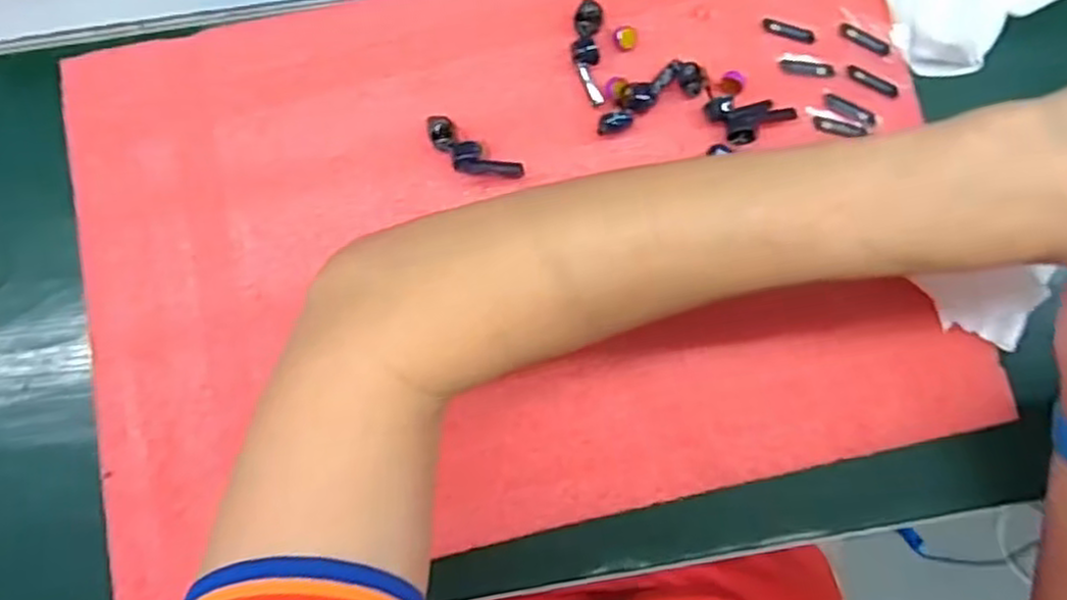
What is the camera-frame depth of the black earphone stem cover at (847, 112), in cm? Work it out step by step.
Opposite edges: (823, 97), (877, 124)
Actual span across the line of sight ≈ 2.9 cm
Span in pixels = √((877 - 823)² + (124 - 97)²) = 60 px
Focal length ≈ 730 px
Depth = focal length · actual span / span in pixels = 730 · 2.9 / 60 = 35.3 cm
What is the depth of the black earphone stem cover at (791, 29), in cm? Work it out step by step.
Opposite edges: (761, 23), (815, 39)
Actual span across the line of sight ≈ 2.8 cm
Span in pixels = √((815 - 761)² + (39 - 23)²) = 56 px
Depth = focal length · actual span / span in pixels = 730 · 2.8 / 56 = 36.5 cm
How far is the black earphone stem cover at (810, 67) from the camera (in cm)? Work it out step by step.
Opposite edges: (778, 61), (835, 71)
Actual span across the line of sight ≈ 2.8 cm
Span in pixels = √((835 - 778)² + (71 - 61)²) = 58 px
Depth = focal length · actual span / span in pixels = 730 · 2.8 / 58 = 35.2 cm
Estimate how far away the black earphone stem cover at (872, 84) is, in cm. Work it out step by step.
Opposite edges: (846, 69), (899, 95)
Actual span across the line of sight ≈ 2.9 cm
Span in pixels = √((899 - 846)² + (95 - 69)²) = 59 px
Depth = focal length · actual span / span in pixels = 730 · 2.9 / 59 = 35.9 cm
